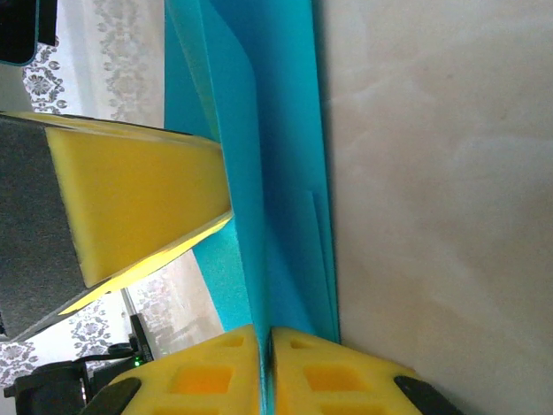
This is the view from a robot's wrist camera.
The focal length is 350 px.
What's the depth to the layered paper at (274, 171)?
Answer: About 9.1 cm.
What's the depth to the surface at (257, 347)?
Answer: About 7.6 cm.
What's the depth to the surface at (495, 64)?
Answer: About 4.4 cm.
